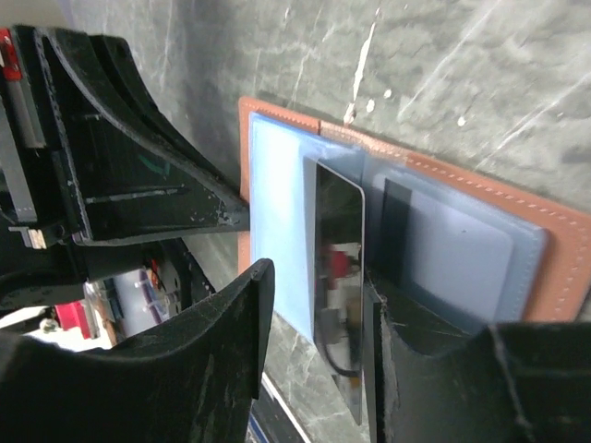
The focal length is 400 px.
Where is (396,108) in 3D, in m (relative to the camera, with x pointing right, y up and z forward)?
(0.033, 0.036, 0.126)

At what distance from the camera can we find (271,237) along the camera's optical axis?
0.192 meters

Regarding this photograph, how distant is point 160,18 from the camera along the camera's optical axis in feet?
0.905

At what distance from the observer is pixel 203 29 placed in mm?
226

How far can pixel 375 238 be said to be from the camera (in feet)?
0.461

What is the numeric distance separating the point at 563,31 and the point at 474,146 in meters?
0.034

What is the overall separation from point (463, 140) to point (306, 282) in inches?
3.66

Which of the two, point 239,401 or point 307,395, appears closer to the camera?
point 239,401

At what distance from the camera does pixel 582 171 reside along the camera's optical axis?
3.36 inches

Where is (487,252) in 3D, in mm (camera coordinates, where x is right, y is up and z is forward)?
(53, -8, 105)

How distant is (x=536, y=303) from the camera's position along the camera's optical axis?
0.323 feet

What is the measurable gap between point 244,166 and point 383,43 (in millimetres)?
106

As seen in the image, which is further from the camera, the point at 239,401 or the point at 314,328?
the point at 314,328

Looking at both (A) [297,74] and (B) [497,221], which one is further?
(A) [297,74]

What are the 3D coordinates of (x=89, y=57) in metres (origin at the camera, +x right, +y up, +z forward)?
(-0.094, 0.075, 0.190)

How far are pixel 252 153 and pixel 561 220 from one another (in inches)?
5.23

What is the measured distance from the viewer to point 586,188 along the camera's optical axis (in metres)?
0.085

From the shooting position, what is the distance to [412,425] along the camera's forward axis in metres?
0.061

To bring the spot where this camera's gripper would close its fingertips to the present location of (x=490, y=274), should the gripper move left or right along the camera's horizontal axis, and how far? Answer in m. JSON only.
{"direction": "right", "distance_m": 0.046}

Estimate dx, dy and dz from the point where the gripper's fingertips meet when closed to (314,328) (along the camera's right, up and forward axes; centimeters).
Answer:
(0.1, -2.9, 2.7)

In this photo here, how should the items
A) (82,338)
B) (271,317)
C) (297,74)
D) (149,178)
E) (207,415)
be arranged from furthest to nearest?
(82,338), (149,178), (297,74), (271,317), (207,415)

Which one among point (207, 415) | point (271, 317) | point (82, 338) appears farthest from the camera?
point (82, 338)

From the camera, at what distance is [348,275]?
152mm

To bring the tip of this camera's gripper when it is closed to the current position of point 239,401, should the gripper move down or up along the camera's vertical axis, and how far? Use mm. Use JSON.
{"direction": "down", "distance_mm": 24}

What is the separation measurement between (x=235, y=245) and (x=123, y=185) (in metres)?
0.079

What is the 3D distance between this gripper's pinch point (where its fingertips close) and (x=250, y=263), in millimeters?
88
